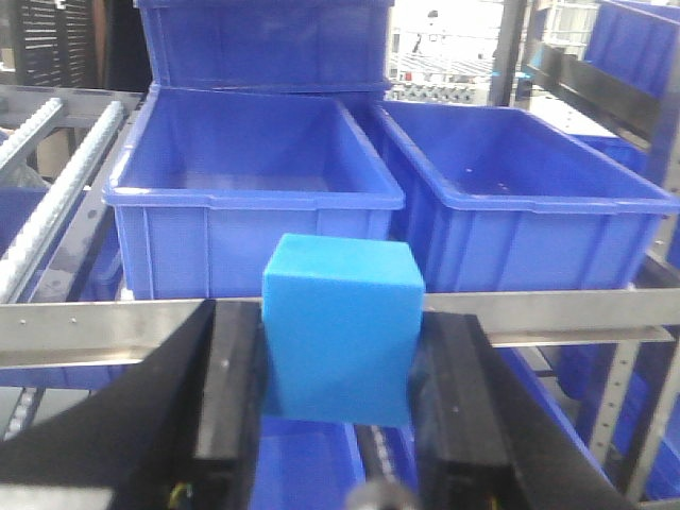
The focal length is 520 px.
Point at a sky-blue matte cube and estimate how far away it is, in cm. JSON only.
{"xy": [340, 308], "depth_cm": 10.5}
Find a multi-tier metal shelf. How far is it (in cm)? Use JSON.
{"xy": [97, 320], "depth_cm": 63.5}
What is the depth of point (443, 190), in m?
0.677
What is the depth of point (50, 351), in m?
0.645
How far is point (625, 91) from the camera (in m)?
1.101
